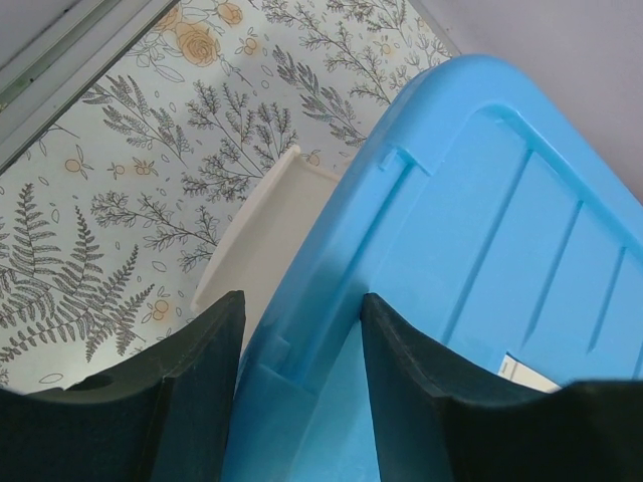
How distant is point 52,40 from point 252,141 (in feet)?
0.50

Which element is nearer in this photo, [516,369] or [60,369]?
[516,369]

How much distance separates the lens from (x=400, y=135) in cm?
15.5

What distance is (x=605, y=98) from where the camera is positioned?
41.4 cm

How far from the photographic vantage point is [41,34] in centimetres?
29.0

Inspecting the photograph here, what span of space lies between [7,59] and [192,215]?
15.4 cm

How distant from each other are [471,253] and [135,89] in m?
0.24

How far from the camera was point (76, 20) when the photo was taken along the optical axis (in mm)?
300

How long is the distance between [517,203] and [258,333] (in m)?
0.13

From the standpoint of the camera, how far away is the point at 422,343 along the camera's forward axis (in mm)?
98

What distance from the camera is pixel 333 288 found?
0.14 m

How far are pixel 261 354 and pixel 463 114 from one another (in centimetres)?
11.7

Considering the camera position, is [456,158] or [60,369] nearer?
[456,158]

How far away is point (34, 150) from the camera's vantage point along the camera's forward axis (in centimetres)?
25.9

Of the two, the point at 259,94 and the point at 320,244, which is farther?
the point at 259,94

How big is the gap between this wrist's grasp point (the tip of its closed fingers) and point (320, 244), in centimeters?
2.3

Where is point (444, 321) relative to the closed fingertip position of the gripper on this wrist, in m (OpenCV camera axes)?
(0.053, 0.010, 0.016)

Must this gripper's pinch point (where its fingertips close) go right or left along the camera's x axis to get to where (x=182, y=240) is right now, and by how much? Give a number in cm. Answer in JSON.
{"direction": "left", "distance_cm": 9.0}

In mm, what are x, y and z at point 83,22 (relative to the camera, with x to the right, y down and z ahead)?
(-169, -155, 300)

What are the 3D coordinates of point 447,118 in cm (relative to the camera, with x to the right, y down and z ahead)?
(4.7, -4.6, 16.3)

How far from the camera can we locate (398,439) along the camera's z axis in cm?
8.6

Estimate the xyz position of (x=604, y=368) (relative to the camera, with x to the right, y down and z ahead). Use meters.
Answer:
(0.138, 0.062, 0.212)

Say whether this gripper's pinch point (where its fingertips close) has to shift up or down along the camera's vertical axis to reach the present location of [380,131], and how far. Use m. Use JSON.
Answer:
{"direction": "up", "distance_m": 0.060}

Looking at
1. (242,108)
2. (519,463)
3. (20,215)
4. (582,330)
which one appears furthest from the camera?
(242,108)

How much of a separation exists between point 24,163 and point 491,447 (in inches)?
11.63

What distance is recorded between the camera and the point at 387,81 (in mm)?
392

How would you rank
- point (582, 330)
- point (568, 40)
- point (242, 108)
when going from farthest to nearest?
point (568, 40) → point (242, 108) → point (582, 330)
